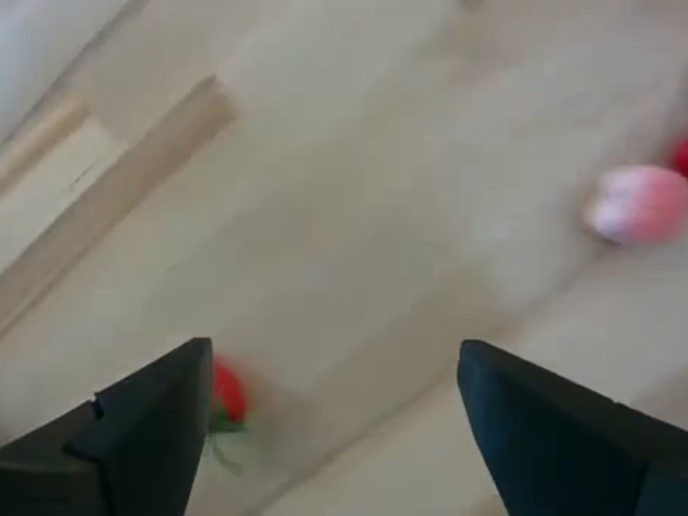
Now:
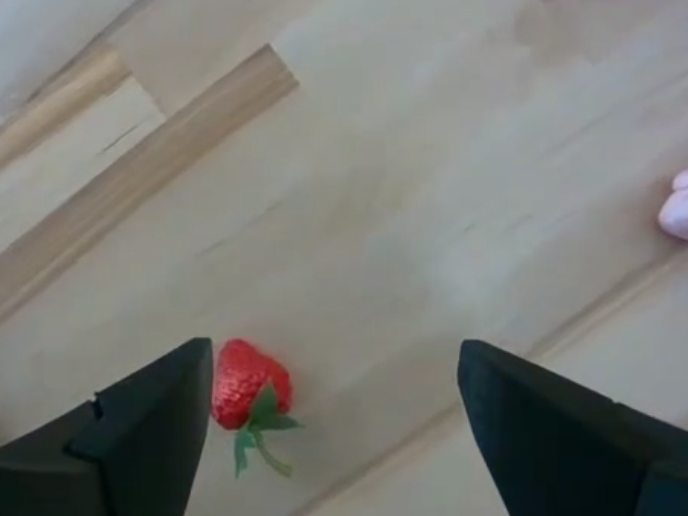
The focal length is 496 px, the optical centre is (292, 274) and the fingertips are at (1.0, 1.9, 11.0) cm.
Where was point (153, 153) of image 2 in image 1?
[116, 183]
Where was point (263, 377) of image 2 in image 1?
[217, 385]
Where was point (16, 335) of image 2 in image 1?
[13, 353]
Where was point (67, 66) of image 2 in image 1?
[35, 108]
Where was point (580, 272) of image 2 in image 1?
[517, 274]
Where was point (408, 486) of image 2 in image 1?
[364, 477]
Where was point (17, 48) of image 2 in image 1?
out of view
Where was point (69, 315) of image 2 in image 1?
[58, 332]
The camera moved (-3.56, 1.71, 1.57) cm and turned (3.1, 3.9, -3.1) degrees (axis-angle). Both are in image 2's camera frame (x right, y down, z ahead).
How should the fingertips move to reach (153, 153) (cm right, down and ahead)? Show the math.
Match in image 1: (116, 183)
Lens distortion: small
Without the rotation = (116, 183) rotated by (-3.1, -3.9, 3.1) degrees = (83, 198)
Parallax in x = 83 - 153 = -70 px
Pixels from centre = 83 - 292 = -209 px
Depth = (focal length * move right - pixels from centre * move ahead) / parallax = (496 * (-3.56) - (-209) * 1.57) / (-70) = (-1765.76 - (-328.13)) / (-70) = -1437.63 / (-70) = 20.5 cm
Right of the camera = (x - centre x) * depth / focal length = (153 - 292) * 20.5 / 496 = -5.7 cm
Down from the camera = (y - centre y) * depth / focal length = (153 - 274) * 20.5 / 496 = -5.0 cm
Offset = (right, down, depth) - fingertips = (-5.7, -5.0, 20.5) - (1.0, 1.9, 11.0) = (-6.7, -6.9, 9.5) cm
Would the fingertips close on that exact spot? no
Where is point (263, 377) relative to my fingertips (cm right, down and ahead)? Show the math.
Match in image 1: (217, 385)
Lens distortion: small
Without the rotation = (217, 385) rotated by (-3.1, -3.9, 3.1) degrees = (174, 410)
Parallax in x = 174 - 263 = -89 px
Pixels from centre = 174 - 292 = -118 px
Depth = (focal length * move right - pixels from centre * move ahead) / parallax = (496 * (-3.56) - (-118) * 1.57) / (-89) = (-1765.76 - (-185.26)) / (-89) = -1580.5 / (-89) = 17.8 cm
Right of the camera = (x - centre x) * depth / focal length = (263 - 292) * 17.8 / 496 = -1.0 cm
Down from the camera = (y - centre y) * depth / focal length = (377 - 274) * 17.8 / 496 = 3.7 cm
Offset = (right, down, depth) - fingertips = (-1.0, 3.7, 17.8) - (1.0, 1.9, 11.0) = (-2.0, 1.8, 6.8) cm
Would the fingertips close on that exact spot? no
